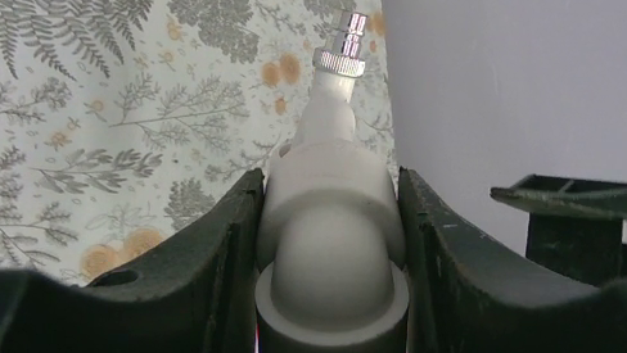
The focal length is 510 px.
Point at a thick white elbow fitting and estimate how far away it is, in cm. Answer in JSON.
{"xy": [332, 290], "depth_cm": 9.8}
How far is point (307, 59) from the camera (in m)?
0.661
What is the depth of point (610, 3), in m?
0.734
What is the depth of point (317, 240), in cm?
10.5
